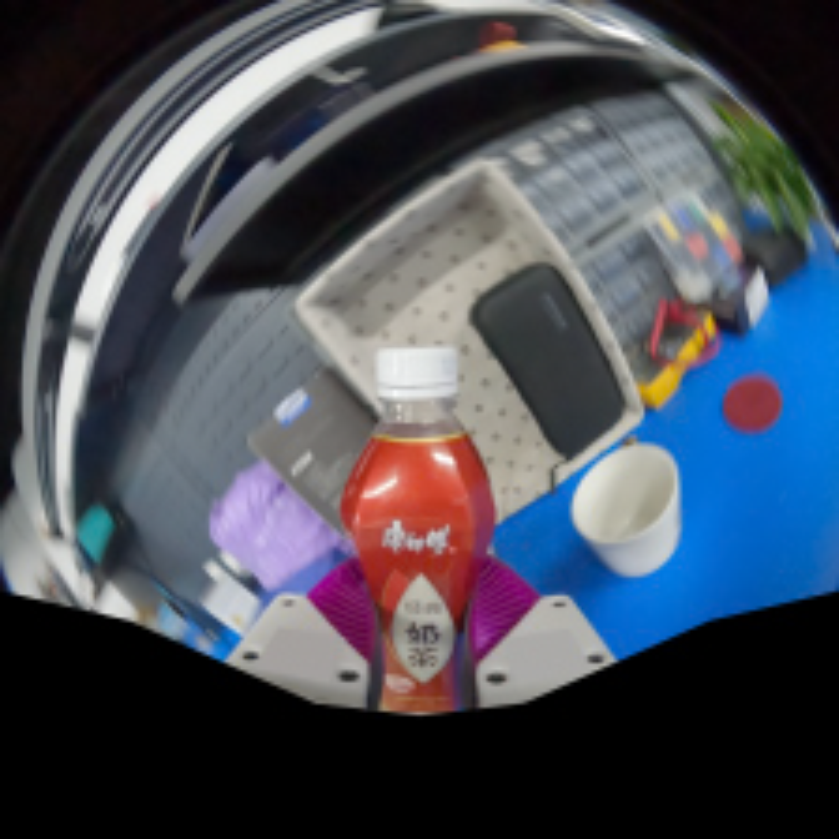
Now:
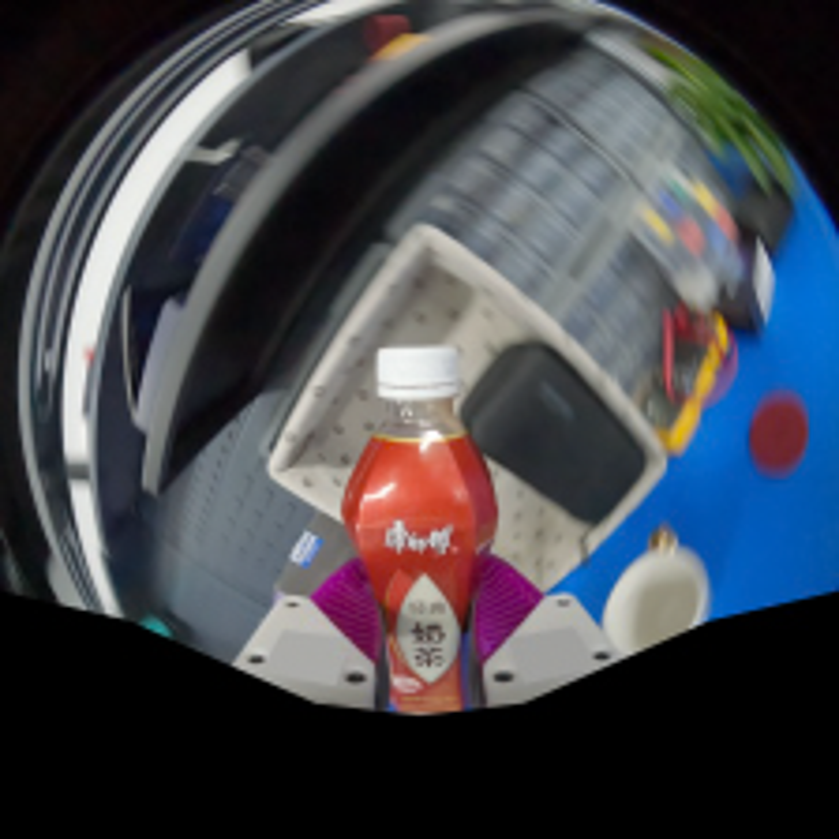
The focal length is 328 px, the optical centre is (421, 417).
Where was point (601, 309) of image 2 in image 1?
[606, 278]
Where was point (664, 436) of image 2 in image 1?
[644, 389]
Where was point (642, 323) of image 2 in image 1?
[640, 304]
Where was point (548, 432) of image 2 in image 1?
[543, 335]
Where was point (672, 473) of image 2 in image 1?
[647, 421]
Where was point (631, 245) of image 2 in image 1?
[642, 237]
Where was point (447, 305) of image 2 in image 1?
[482, 230]
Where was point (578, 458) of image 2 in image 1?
[564, 372]
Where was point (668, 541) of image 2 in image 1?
[640, 444]
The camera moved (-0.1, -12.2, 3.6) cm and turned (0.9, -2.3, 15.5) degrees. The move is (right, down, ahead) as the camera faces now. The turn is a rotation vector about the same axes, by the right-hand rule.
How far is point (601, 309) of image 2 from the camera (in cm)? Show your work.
Same point in image 1: (606, 278)
Lens distortion: too large to triangulate
Estimated depth ≈ 32.9 cm
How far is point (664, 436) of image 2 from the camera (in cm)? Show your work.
Same point in image 1: (644, 389)
Lens distortion: too large to triangulate
Estimated depth ≈ 27.9 cm
